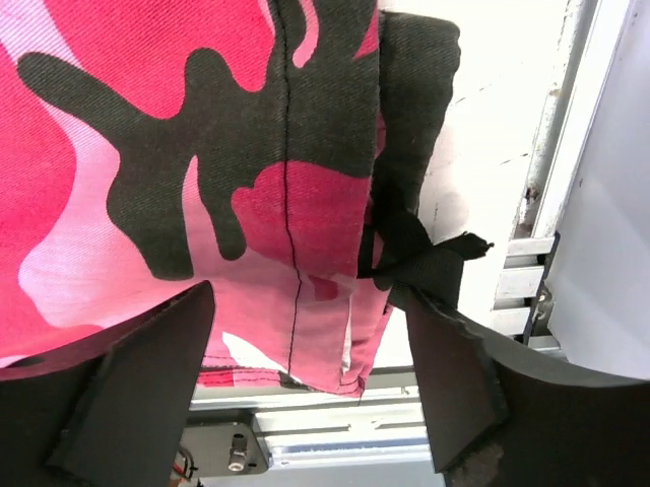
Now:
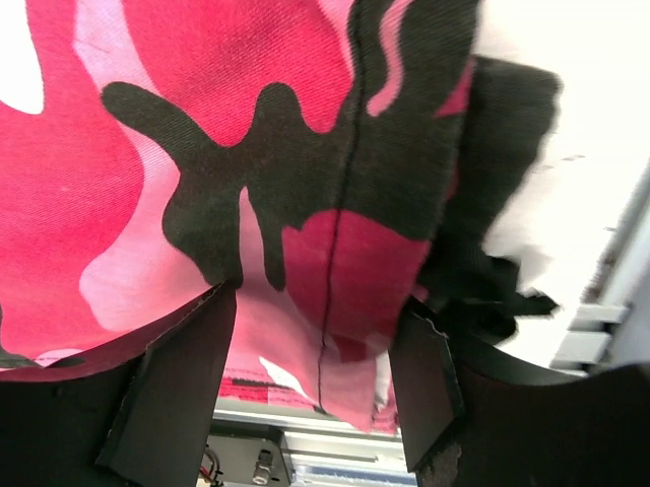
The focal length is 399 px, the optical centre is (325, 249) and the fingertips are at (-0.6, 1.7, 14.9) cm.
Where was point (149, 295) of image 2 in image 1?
[97, 283]
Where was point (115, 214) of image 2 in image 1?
[47, 202]
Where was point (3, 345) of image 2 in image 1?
out of view
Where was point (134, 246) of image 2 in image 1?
[75, 230]
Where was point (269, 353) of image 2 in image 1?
[232, 326]
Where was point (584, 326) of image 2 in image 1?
[521, 262]
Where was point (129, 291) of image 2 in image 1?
[74, 281]
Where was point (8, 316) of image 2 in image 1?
out of view
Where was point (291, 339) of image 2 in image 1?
[254, 304]
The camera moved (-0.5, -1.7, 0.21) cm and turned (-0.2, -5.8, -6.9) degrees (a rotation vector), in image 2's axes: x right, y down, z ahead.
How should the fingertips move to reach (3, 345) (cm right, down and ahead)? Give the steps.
Match in image 1: out of view, so can't triangulate
Depth ~ 18.2 cm
Right of the camera ~ -14.9 cm
Down from the camera ~ 4.4 cm
From the fingertips = (right, down, depth) - fingertips = (-14.9, 4.4, 18.2) - (-0.6, 1.7, 14.9) = (-14.3, 2.7, 3.3) cm
Between the fingers? no
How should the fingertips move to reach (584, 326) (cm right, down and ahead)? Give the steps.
Match in image 1: (521, 262)
Lens distortion: small
Corrected for the turn = (521, 262) rotated by (0.2, 5.8, 6.9) degrees = (571, 289)
Parallax in y = 289 - 326 = -37 px
Pixels from centre = 289 - 249 = 40 px
Depth = (focal length * move down - pixels from centre * move ahead) / parallax = (399 * (-1.7) - 40 * 0.21) / (-37) = (-678.3 - 8.4) / (-37) = -686.7 / (-37) = 18.6 cm
Right of the camera ~ 12.3 cm
Down from the camera ~ 3.6 cm
From the fingertips = (right, down, depth) - fingertips = (12.3, 3.6, 18.6) - (-0.6, 1.7, 14.9) = (12.9, 1.9, 3.7) cm
Between the fingers? no
